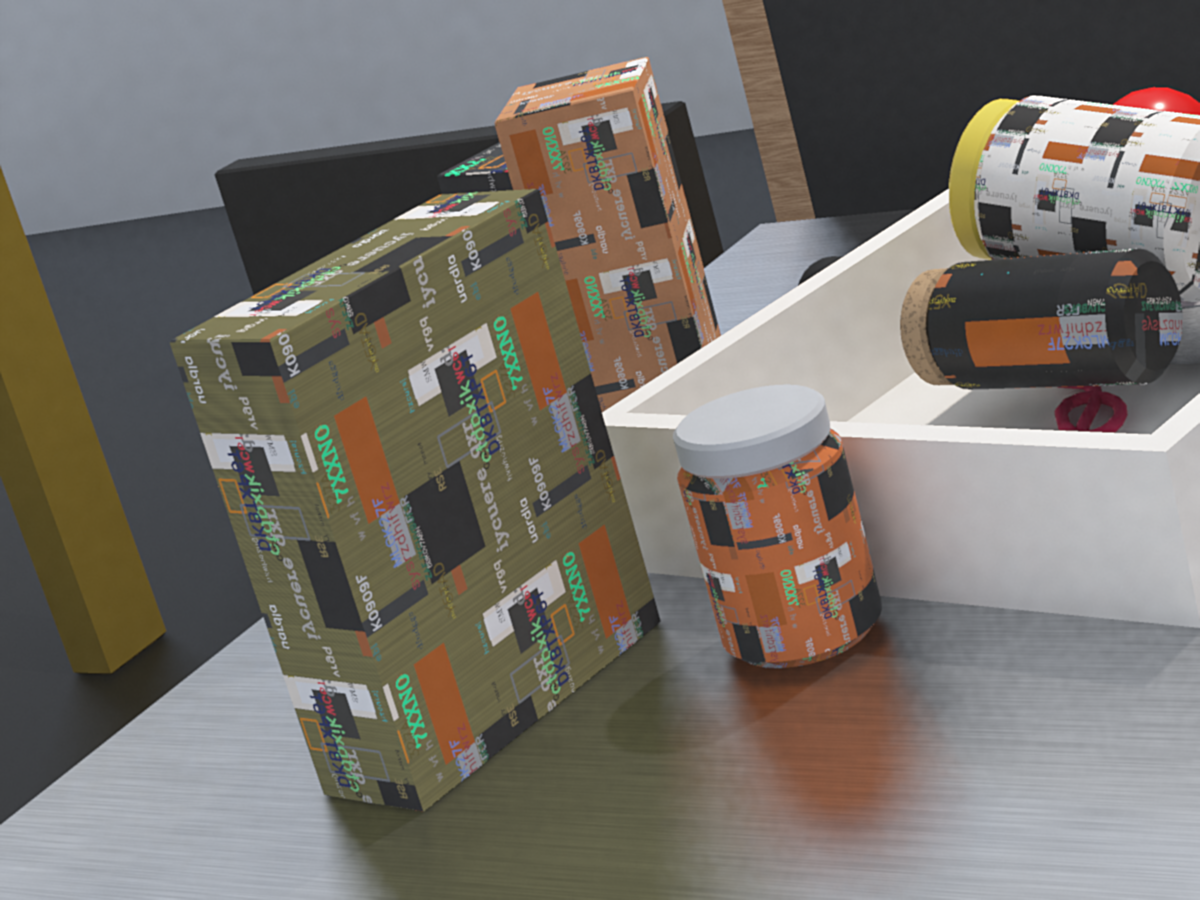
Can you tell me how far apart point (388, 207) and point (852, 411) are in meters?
2.207

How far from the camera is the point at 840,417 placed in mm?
1252

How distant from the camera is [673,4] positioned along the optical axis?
4.646 m

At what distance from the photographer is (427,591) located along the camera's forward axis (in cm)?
98.1

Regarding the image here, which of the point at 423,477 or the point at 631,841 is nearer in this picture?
the point at 631,841

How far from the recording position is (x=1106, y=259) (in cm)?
111.1

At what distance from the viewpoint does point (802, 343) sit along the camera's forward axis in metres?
1.227

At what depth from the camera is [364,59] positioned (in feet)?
16.363

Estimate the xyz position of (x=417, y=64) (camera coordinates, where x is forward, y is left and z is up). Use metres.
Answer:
(4.939, 0.364, 0.769)

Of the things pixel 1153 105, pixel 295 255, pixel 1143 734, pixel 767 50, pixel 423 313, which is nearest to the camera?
pixel 1143 734

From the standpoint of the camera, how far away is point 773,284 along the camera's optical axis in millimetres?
1519

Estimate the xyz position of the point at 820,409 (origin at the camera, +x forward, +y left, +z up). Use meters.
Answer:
(0.996, -0.089, 0.016)

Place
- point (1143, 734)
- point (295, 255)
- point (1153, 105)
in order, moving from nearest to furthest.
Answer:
point (1143, 734) < point (1153, 105) < point (295, 255)

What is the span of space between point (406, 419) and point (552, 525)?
97 mm

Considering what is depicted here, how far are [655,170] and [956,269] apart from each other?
15.3 cm

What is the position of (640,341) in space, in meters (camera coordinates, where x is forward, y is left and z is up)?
(1.231, -0.020, 0.054)

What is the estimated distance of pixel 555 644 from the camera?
3.410 ft

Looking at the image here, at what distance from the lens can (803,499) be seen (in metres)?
0.988

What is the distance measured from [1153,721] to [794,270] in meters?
0.675

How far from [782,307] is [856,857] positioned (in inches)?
16.29

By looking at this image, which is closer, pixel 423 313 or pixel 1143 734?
pixel 1143 734

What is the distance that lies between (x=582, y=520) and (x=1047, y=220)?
0.920 feet

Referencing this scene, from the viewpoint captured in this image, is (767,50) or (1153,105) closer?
(1153,105)
